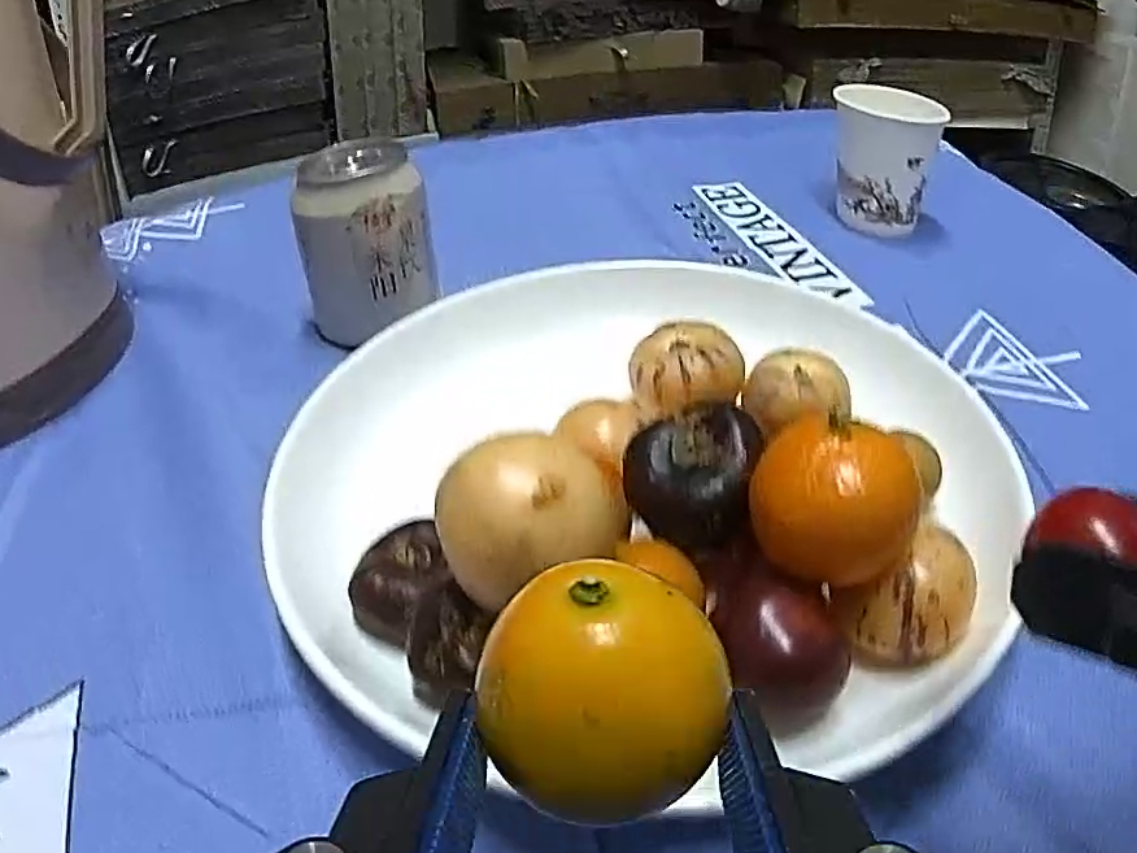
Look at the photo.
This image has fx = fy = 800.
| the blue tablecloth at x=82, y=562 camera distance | 27.2 centimeters |
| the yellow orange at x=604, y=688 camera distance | 9.8 centimeters |
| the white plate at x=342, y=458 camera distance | 27.9 centimeters |
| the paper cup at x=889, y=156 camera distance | 41.7 centimeters |
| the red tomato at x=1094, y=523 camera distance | 12.2 centimeters |
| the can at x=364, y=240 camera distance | 33.2 centimeters |
